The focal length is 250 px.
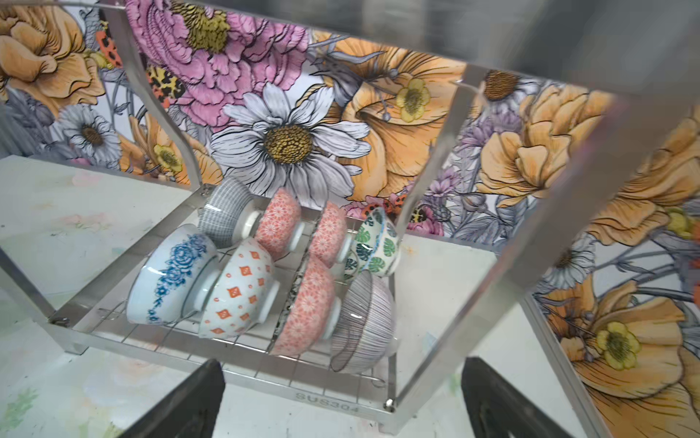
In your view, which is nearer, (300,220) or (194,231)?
(194,231)

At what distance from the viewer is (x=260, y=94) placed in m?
0.460

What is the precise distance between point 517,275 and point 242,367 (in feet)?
1.038

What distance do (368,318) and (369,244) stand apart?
0.200 m

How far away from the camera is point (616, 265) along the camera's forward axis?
0.399 meters

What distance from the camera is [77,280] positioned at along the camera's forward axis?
0.360m

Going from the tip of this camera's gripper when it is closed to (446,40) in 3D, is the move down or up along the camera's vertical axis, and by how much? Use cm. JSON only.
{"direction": "up", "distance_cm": 10.8}

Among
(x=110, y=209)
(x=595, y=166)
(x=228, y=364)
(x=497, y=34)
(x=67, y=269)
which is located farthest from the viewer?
(x=110, y=209)

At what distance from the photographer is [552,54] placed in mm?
76

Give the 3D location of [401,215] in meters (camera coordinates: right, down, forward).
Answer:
(0.100, -0.025, 0.416)

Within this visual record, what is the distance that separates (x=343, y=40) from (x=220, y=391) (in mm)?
469

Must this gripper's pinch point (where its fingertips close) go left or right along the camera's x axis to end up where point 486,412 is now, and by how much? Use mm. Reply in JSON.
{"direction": "right", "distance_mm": 47}

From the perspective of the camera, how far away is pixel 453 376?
1.125 feet

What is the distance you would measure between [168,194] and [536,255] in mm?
634

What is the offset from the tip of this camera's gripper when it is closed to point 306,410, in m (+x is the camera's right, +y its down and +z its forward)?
(-0.042, 0.145, 0.193)

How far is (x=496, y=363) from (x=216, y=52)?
663mm

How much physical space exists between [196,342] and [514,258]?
0.366m

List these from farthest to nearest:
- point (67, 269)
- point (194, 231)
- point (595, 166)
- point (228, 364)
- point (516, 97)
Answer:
1. point (516, 97)
2. point (67, 269)
3. point (228, 364)
4. point (194, 231)
5. point (595, 166)

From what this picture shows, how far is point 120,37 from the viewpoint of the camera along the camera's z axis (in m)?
0.273

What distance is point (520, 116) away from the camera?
439 millimetres

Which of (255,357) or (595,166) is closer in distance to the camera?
(595,166)

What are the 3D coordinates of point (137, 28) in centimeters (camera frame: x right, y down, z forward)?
(-35.2, -32.7, 42.0)

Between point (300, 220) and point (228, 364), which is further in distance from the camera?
point (300, 220)

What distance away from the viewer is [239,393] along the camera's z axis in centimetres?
28.9

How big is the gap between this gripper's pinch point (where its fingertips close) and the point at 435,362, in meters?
0.122

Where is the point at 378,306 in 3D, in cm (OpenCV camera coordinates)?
(3.6, 7.1, 24.8)

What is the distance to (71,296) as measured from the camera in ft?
1.119
